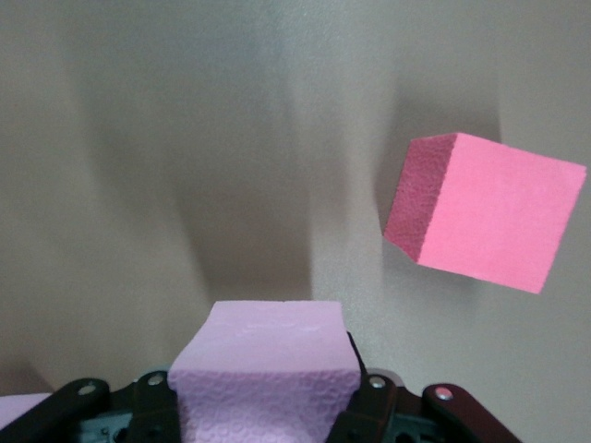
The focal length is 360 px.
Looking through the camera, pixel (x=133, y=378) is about 231 mm away.
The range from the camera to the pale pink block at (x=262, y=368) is 109 mm.
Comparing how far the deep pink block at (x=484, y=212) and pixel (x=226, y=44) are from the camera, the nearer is the deep pink block at (x=484, y=212).
